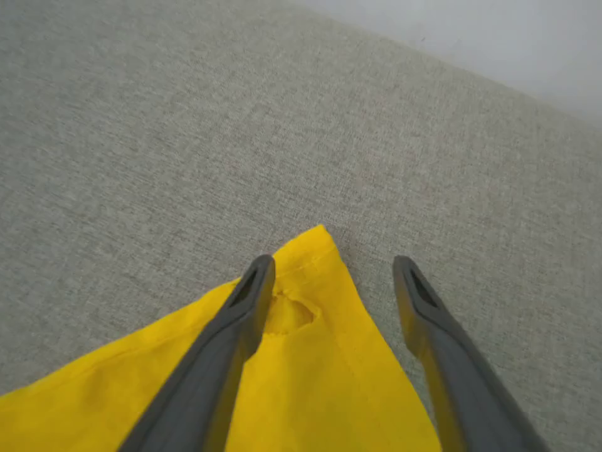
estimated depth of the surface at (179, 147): 16.0 centimeters
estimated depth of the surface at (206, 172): 15.4 centimeters
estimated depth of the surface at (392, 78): 19.2 centimeters
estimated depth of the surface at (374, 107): 18.0 centimeters
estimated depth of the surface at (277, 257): 13.5 centimeters
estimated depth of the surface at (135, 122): 16.5 centimeters
